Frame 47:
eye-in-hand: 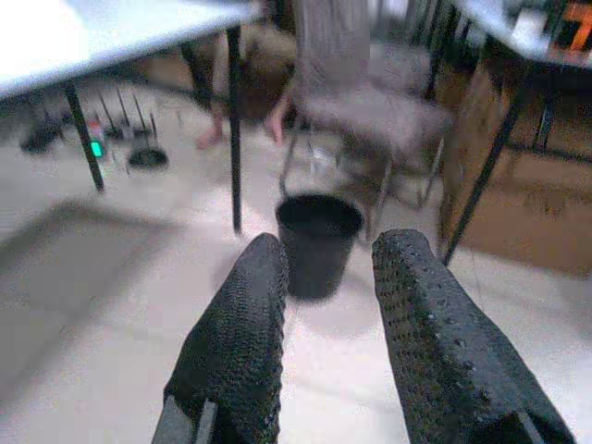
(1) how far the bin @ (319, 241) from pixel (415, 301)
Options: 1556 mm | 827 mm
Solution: 827 mm
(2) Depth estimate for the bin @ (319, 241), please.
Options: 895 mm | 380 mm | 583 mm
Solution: 895 mm
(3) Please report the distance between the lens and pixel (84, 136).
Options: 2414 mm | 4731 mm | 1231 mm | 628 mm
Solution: 1231 mm
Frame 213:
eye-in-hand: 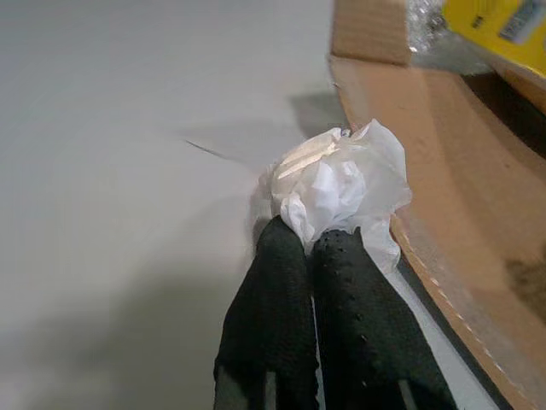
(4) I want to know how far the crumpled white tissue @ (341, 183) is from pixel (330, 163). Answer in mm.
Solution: 7 mm.
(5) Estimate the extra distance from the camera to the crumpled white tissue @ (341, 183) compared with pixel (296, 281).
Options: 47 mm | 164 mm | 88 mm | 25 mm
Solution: 25 mm
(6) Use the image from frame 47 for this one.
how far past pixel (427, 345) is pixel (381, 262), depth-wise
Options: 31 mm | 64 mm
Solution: 31 mm
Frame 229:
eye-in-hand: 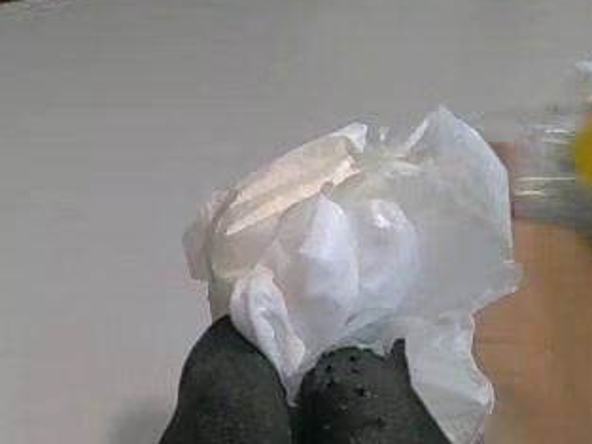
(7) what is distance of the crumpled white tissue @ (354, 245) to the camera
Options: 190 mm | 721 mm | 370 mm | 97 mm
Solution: 97 mm
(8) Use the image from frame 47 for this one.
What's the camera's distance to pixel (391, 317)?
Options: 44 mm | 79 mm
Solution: 79 mm
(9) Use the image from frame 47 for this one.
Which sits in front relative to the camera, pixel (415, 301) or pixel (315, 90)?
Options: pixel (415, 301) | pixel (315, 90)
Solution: pixel (415, 301)
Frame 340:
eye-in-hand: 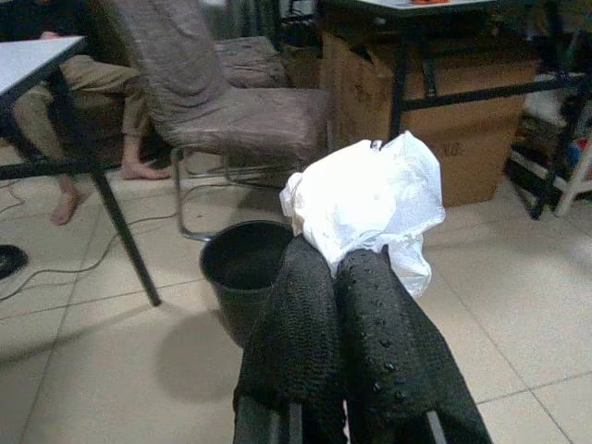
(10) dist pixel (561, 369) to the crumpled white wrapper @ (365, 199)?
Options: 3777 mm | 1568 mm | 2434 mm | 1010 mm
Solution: 1010 mm
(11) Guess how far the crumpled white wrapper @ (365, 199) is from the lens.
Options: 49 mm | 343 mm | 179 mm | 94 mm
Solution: 94 mm
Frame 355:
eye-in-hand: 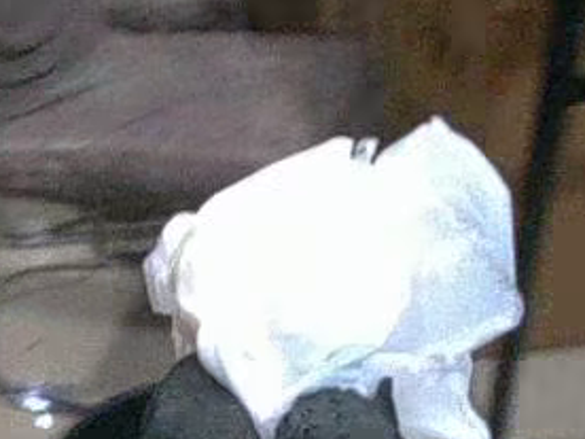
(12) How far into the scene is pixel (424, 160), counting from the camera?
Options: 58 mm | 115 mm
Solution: 115 mm
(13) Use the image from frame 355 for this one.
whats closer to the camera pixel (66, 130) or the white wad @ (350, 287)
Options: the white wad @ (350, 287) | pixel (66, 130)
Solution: the white wad @ (350, 287)
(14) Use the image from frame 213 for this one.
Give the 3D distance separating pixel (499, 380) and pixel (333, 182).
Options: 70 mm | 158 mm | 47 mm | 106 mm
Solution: 70 mm
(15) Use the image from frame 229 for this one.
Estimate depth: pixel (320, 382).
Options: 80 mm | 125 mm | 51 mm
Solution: 80 mm
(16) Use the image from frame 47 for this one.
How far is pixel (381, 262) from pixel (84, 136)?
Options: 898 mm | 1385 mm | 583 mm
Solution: 1385 mm
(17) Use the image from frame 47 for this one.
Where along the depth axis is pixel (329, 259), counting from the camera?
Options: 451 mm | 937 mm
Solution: 937 mm
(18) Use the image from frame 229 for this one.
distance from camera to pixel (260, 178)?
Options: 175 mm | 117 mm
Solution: 117 mm
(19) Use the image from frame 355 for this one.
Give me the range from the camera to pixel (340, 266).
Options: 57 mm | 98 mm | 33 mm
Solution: 98 mm
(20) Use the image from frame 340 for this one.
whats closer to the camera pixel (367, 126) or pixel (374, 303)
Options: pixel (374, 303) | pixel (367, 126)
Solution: pixel (374, 303)
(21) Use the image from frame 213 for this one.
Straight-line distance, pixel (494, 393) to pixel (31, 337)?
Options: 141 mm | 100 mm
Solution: 141 mm
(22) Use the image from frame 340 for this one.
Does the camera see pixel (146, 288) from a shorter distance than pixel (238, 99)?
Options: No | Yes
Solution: Yes
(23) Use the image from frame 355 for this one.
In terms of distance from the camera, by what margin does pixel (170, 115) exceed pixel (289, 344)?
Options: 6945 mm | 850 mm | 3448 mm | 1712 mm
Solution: 850 mm
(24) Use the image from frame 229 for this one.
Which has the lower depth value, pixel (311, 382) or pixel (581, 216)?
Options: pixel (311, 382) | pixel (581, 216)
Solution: pixel (311, 382)
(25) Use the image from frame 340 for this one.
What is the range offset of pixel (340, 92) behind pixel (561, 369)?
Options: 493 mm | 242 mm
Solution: 493 mm
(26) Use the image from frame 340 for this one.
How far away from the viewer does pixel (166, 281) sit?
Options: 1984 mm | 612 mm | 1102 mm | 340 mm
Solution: 1102 mm
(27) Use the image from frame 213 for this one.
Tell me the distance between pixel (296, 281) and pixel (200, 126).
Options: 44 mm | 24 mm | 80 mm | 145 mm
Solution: 145 mm
